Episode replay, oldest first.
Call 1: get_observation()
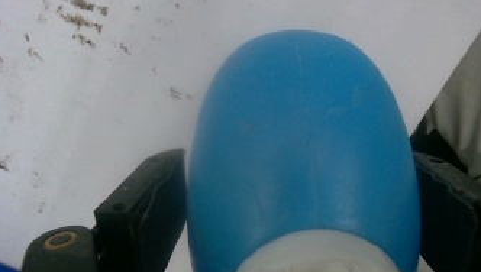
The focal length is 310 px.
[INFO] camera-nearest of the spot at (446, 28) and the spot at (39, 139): The spot at (446, 28)
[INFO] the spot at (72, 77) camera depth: 0.223 m
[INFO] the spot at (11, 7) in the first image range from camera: 0.214 m
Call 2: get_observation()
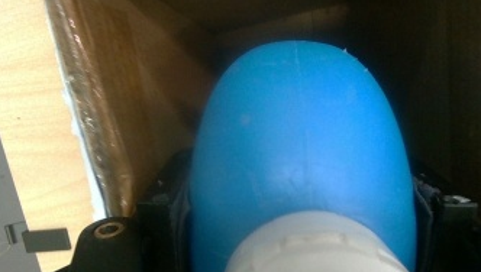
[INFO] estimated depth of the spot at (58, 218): 0.282 m
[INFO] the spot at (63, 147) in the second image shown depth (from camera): 0.269 m
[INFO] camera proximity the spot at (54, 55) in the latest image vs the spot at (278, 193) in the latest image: The spot at (278, 193) in the latest image
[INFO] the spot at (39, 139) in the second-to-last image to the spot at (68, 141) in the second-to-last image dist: 0.021 m
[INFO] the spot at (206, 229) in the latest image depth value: 0.075 m
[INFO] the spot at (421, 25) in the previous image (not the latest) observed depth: 0.201 m
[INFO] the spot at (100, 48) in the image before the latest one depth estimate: 0.217 m
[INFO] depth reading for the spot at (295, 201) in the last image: 0.066 m
